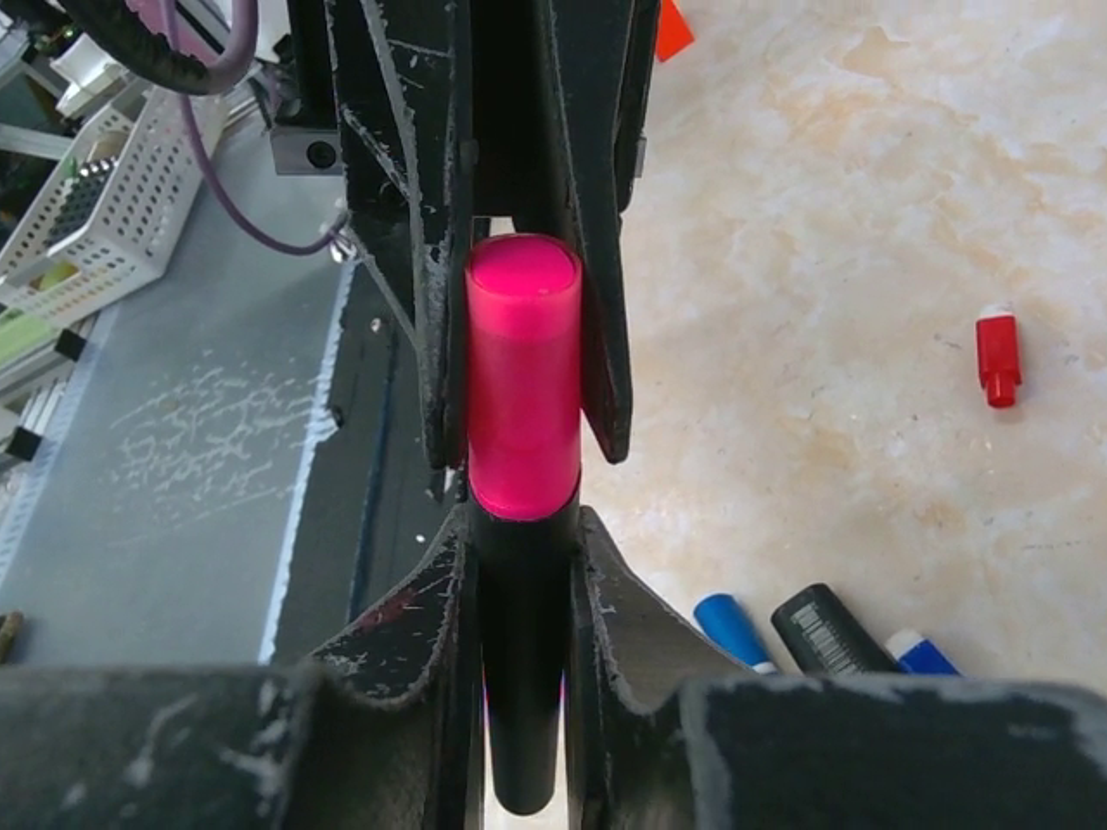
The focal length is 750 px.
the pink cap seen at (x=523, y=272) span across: 1.4 cm
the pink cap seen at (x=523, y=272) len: 3.8 cm
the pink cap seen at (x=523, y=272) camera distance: 9.2 cm
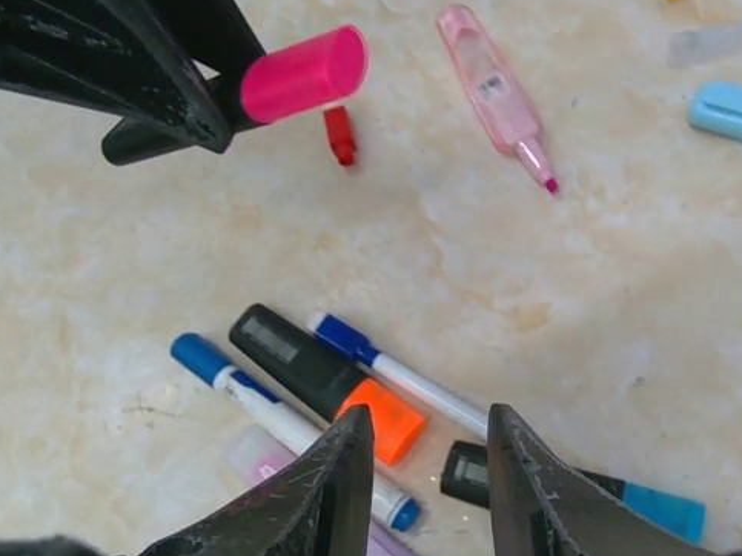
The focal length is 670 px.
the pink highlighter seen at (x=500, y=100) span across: 2.8 cm
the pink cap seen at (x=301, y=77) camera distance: 18.4 cm
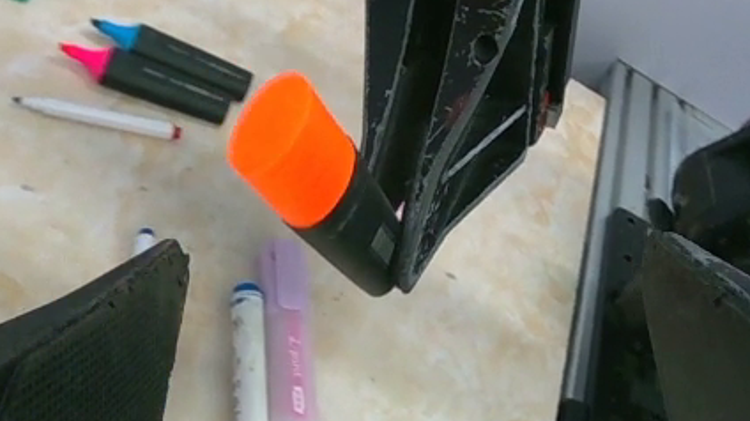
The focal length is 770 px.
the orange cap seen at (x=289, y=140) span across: 2.4 cm
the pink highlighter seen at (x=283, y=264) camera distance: 39.3 cm
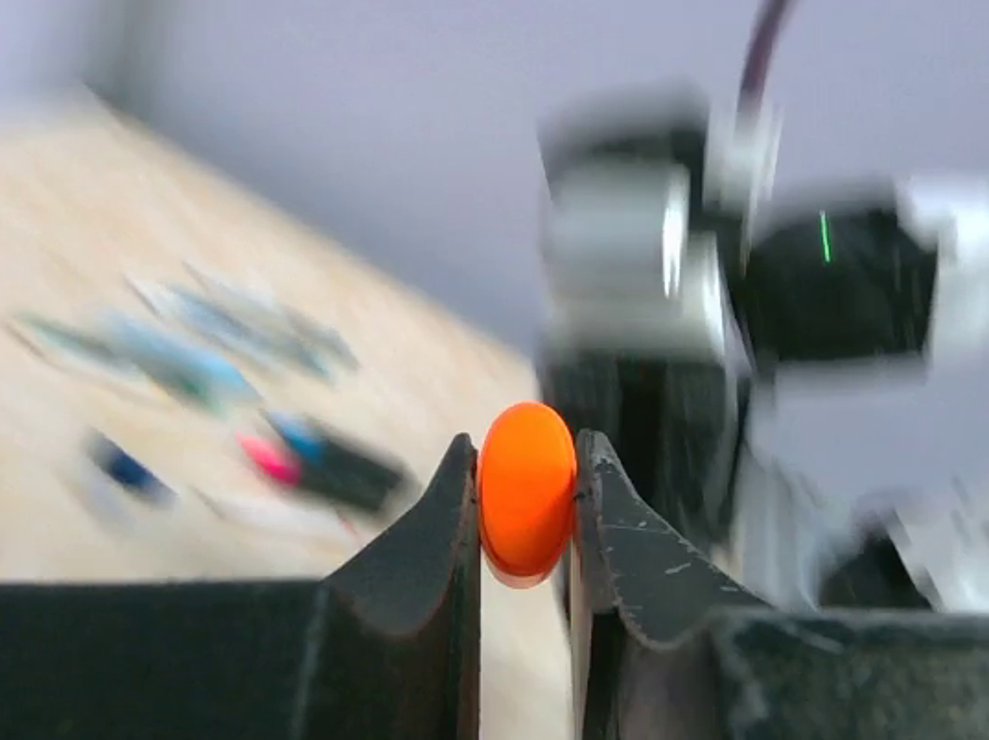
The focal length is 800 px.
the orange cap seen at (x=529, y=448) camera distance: 12.2 cm
